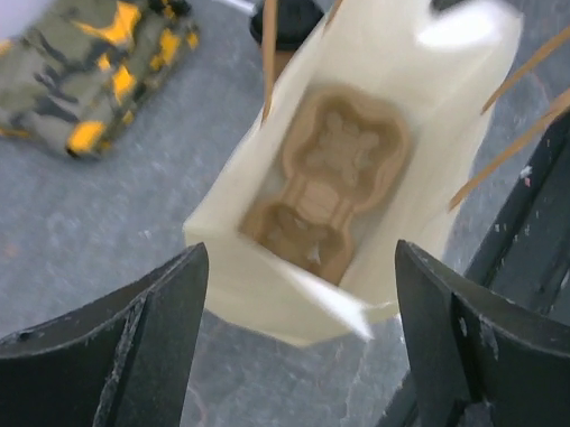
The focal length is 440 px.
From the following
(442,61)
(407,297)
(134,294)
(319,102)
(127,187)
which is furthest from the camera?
(127,187)

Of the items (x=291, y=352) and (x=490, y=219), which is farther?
(x=490, y=219)

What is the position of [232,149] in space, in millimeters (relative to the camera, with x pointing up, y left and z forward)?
(80, 65, 551)

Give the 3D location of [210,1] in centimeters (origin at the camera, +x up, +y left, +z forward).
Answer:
(32.6, 11.4, 66.7)

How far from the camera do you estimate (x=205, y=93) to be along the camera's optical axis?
0.592 meters

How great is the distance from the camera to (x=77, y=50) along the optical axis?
23.23 inches

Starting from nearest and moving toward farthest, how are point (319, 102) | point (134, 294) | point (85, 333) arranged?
point (85, 333) → point (134, 294) → point (319, 102)

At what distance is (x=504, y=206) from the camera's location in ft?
1.592

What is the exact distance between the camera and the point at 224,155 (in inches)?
21.61

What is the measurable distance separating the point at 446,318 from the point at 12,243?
557mm

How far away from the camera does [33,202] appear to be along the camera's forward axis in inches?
21.53

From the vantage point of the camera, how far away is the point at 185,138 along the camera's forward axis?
1.853 feet

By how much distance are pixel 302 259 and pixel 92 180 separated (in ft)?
0.961

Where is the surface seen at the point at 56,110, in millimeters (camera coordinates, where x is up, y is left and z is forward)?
(127, 279, 543)

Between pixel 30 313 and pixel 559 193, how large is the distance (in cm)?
60.1

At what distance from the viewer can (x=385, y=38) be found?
311 millimetres

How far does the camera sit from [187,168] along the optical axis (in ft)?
1.790

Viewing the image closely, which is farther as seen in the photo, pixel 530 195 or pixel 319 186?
pixel 530 195

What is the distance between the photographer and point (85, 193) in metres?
0.545

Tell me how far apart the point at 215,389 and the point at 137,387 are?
1.233ft

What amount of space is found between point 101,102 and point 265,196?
0.902 feet

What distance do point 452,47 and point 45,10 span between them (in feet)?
2.139
